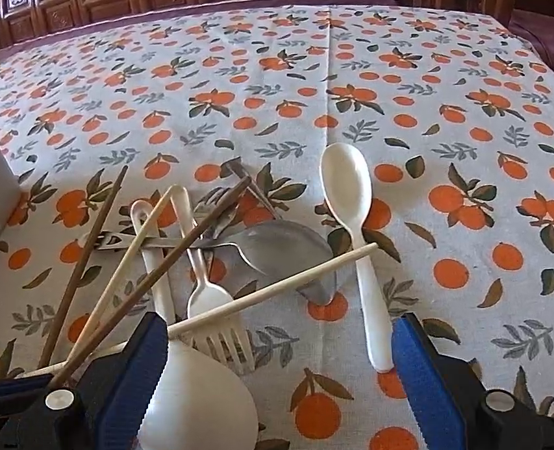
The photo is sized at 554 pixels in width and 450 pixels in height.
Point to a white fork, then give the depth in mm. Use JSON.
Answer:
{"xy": [217, 334], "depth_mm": 182}

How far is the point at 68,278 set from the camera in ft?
0.767

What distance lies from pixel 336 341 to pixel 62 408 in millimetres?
142

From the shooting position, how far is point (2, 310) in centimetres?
21.7

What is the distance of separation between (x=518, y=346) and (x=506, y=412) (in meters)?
0.133

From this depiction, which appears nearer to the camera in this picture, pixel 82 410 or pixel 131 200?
pixel 82 410

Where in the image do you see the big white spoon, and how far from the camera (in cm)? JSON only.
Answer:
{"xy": [198, 412], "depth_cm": 15.0}

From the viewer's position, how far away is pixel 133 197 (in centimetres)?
28.4

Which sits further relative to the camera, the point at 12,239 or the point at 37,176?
the point at 37,176

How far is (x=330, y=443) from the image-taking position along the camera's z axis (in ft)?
0.503

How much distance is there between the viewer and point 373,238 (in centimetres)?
23.5

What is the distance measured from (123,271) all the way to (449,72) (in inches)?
15.26

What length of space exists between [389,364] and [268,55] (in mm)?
399

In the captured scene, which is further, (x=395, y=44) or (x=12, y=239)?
(x=395, y=44)

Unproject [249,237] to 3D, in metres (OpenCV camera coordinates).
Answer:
(-0.016, 0.007, 0.232)

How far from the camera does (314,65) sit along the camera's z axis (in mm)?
424

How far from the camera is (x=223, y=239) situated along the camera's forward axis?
0.231 metres

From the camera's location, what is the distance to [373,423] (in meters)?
0.158

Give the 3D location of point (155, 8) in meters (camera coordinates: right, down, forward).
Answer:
(-0.435, -0.770, 1.232)
